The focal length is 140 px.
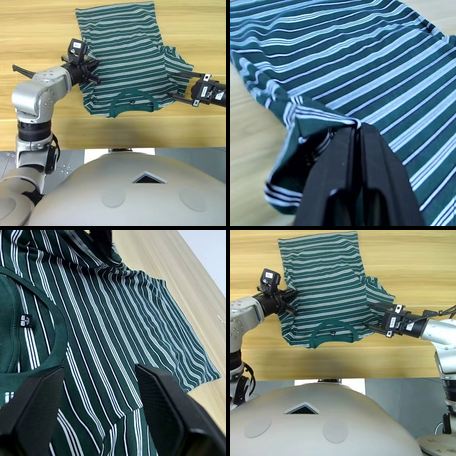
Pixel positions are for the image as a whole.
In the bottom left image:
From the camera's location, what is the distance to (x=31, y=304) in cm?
17.1

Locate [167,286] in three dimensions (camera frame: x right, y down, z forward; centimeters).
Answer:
(14.8, -15.4, 41.2)

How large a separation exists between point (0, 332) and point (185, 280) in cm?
55.1

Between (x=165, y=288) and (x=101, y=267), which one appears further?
(x=165, y=288)

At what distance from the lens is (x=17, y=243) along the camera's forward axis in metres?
0.195

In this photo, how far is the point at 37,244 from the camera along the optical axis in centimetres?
20.5

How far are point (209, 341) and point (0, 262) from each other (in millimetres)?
446

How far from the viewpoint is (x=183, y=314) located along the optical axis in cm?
37.6

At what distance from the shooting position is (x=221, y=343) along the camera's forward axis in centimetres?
41.2

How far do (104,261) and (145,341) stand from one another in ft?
0.517

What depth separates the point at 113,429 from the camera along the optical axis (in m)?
0.147

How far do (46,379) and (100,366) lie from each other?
0.111 meters

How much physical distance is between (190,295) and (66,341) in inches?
17.48

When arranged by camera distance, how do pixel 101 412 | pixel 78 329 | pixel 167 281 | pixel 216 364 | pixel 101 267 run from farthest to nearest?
1. pixel 167 281
2. pixel 216 364
3. pixel 101 267
4. pixel 78 329
5. pixel 101 412

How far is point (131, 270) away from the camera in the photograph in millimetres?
329

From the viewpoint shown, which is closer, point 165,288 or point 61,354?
point 61,354

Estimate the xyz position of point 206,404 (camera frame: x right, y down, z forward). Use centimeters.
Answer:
(16.5, 10.9, 25.5)

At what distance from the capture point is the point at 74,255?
0.766 ft

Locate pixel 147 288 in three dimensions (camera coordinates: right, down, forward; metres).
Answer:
(0.080, -0.128, 0.351)

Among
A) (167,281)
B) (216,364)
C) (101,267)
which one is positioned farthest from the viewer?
(167,281)

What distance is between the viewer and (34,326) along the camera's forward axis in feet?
0.522

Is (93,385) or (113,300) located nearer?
(93,385)

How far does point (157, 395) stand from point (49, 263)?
243 mm
